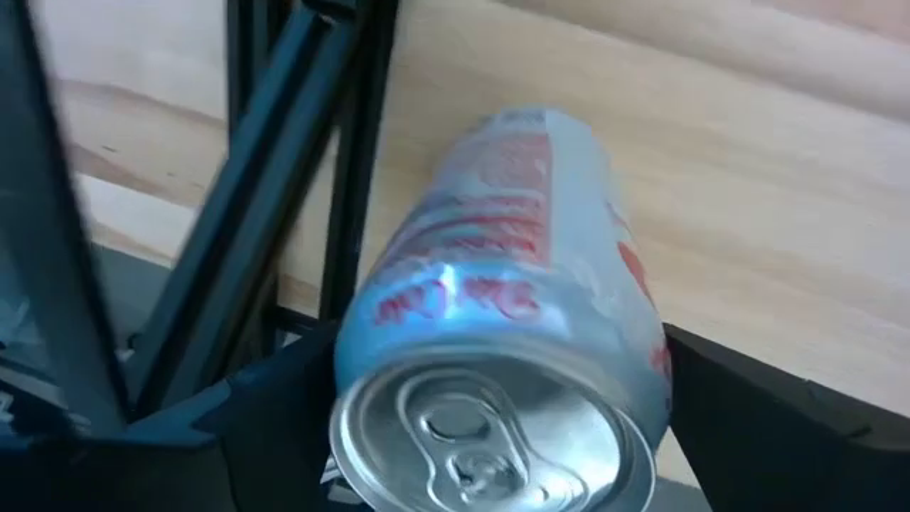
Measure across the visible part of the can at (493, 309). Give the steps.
True span ≈ 5.9 cm
Edges: (349, 309), (654, 309)
Apparent span = 654 - 349 = 305 px
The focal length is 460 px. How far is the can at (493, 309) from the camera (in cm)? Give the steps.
Distance from the camera = focal length × true span / apparent span = 460 × 5.9 / 305 = 8.9 cm
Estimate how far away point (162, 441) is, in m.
0.055
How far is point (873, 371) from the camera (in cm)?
19.3
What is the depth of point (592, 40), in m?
0.150
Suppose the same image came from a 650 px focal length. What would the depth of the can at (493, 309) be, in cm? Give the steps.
Distance from the camera = focal length × true span / apparent span = 650 × 5.9 / 305 = 12.6 cm
